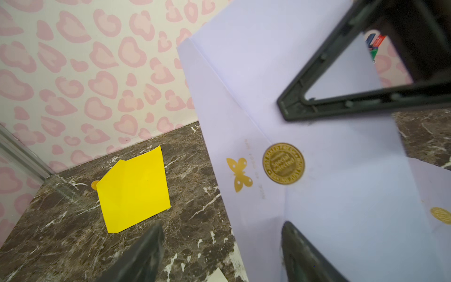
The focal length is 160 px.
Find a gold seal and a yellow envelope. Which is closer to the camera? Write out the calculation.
Gold seal: pixel (284, 163), depth ~ 9.5 cm
Yellow envelope: pixel (132, 188), depth ~ 39.4 cm
Depths: 9.5 < 39.4
Answer: gold seal
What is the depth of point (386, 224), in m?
0.075
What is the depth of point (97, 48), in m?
0.409
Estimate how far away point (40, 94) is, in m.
0.416
